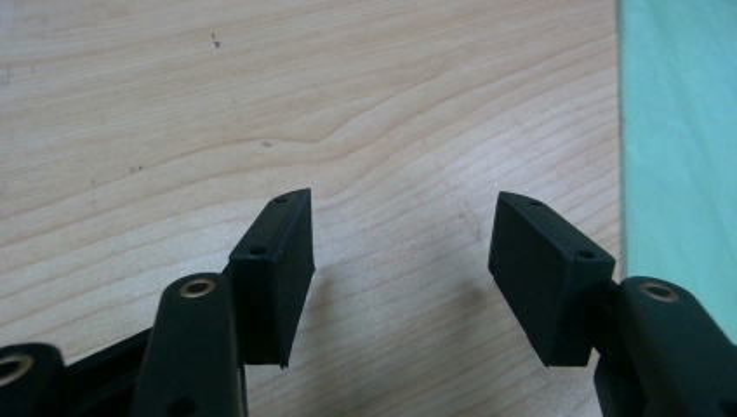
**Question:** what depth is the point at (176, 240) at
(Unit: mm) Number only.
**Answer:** 122

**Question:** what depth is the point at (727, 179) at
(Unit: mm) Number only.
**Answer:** 129

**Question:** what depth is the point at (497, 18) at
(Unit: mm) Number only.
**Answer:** 175

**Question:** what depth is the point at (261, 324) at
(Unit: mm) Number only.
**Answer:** 70

